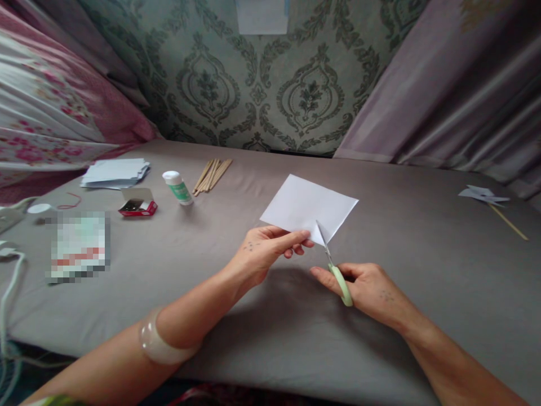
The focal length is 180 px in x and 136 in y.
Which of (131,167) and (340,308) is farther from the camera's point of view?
(131,167)

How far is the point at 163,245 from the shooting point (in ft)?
1.050

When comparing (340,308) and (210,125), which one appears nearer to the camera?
(340,308)

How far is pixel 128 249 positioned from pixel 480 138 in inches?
40.91

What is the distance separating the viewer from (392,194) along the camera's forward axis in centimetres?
50.2

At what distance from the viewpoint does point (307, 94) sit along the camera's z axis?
0.609 m

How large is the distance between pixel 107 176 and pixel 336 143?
750 millimetres

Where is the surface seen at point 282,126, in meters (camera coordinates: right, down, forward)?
(0.049, -0.395, 0.716)

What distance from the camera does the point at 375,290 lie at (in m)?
0.197

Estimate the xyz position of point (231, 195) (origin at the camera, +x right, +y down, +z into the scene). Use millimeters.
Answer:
(-96, -23, 444)

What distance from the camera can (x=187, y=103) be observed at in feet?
2.301

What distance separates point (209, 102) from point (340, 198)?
28.43 inches

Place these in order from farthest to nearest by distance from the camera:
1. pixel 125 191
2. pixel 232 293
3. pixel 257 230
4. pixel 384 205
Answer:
1. pixel 384 205
2. pixel 125 191
3. pixel 257 230
4. pixel 232 293

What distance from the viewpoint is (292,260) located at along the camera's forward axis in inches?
11.99

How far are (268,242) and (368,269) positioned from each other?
0.433ft

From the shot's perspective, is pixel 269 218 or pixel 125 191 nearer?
pixel 269 218

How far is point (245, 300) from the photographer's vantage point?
24.7 centimetres

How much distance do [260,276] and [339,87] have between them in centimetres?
73.6

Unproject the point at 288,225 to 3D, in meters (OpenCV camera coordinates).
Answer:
(0.025, 0.043, 0.255)

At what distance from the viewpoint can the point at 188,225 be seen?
14.28 inches

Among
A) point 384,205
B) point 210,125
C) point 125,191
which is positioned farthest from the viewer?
point 210,125

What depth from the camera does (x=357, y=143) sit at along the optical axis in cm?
62.3

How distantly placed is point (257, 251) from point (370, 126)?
0.618m
